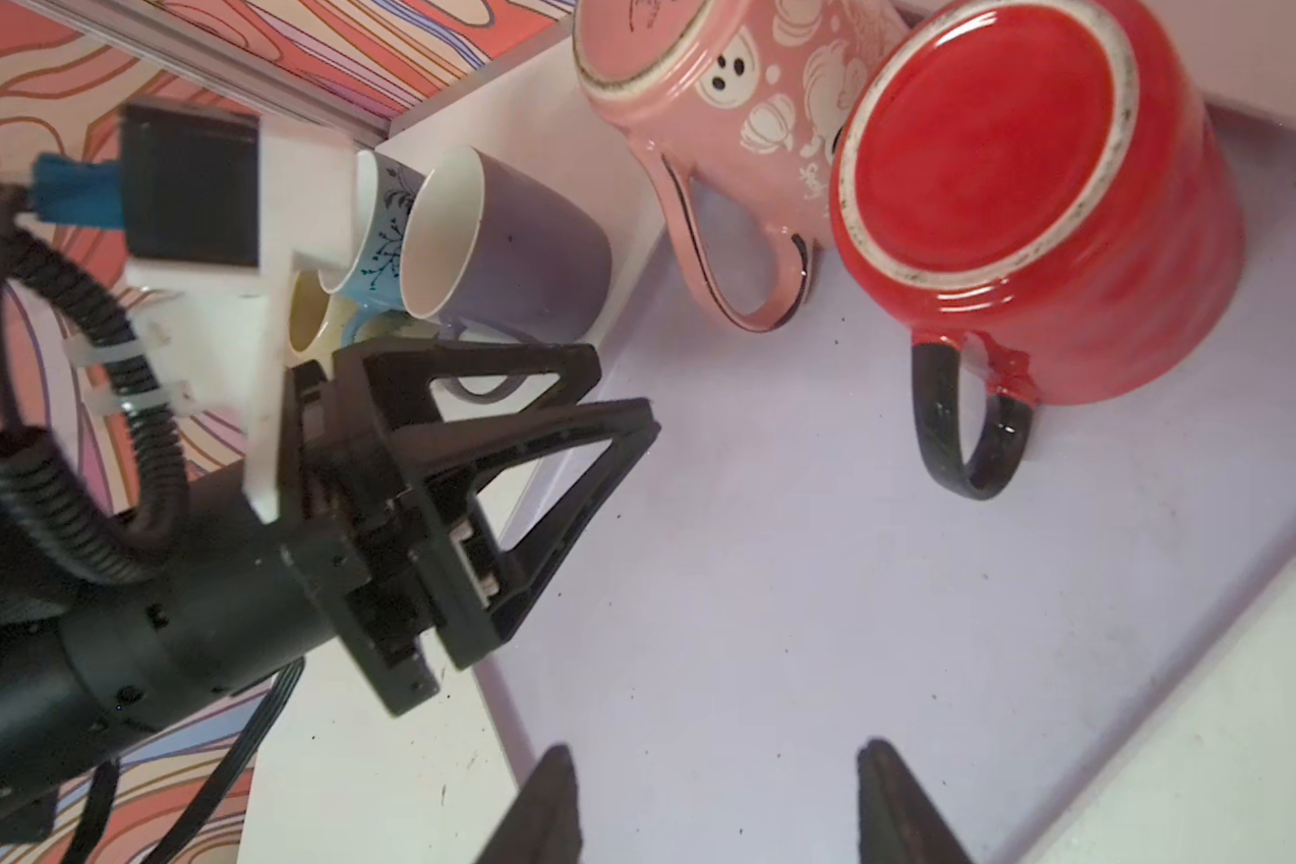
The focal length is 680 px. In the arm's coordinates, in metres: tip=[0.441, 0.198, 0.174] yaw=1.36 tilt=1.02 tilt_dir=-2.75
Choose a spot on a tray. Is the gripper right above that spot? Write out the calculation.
Tray: pixel (787, 606)
Where the gripper would land: (1042, 694)
Gap right in the image ≈ -0.092 m
Gap up in the image ≈ 0.025 m
Image right, in the arm's axes = (cos(yaw), sin(yaw)) = (cos(1.36), sin(1.36)) = (0.209, 0.978)
Image up, in the arm's axes = (-sin(yaw), cos(yaw)) = (-0.978, 0.209)
Move = gap right × image right + gap up × image up = -0.092 × (0.209, 0.978) + 0.025 × (-0.978, 0.209) = (-0.044, -0.085) m
New position = tip + move = (0.441, 0.198) + (-0.044, -0.085) = (0.397, 0.113) m
Distance to move = √((-0.044)² + (-0.085)²) = 0.096 m
Lined up (within 0.02 m)? 0.096 ≥ 0.02, so no
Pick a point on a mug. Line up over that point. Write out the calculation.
Mug: pixel (733, 24)
Where the gripper would land: (1042, 694)
Gap right in the image ≈ -0.022 m
Gap up in the image ≈ 0.165 m
Image right, in the arm's axes = (cos(yaw), sin(yaw)) = (cos(1.36), sin(1.36)) = (0.209, 0.978)
Image up, in the arm's axes = (-sin(yaw), cos(yaw)) = (-0.978, 0.209)
Move = gap right × image right + gap up × image up = -0.022 × (0.209, 0.978) + 0.165 × (-0.978, 0.209) = (-0.166, 0.013) m
New position = tip + move = (0.441, 0.198) + (-0.166, 0.013) = (0.275, 0.211) m
Distance to move = √((-0.166)² + 0.013²) = 0.167 m
Already lined up (within 0.02 m)? 0.167 ≥ 0.02, so no
